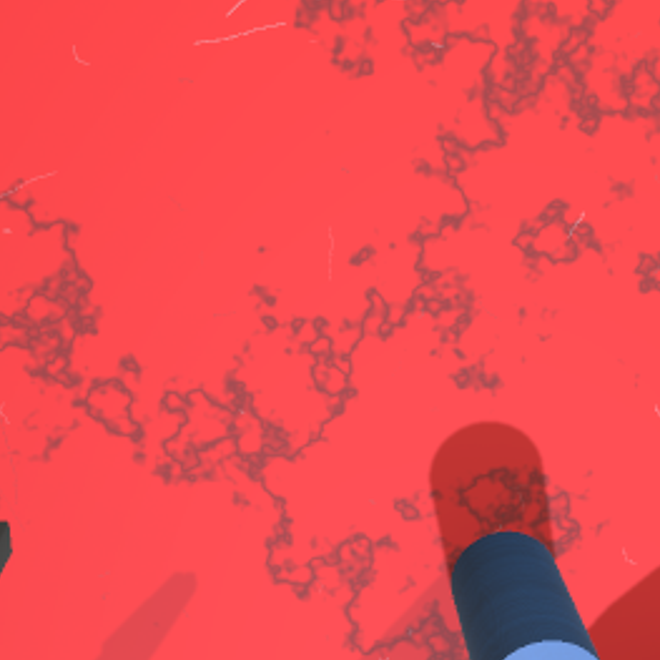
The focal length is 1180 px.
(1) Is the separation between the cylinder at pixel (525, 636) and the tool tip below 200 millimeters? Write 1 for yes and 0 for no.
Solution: 1
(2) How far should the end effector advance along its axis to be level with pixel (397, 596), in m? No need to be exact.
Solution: Around 0.13 meters
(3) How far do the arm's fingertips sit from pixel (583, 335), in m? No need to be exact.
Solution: Around 0.15 meters
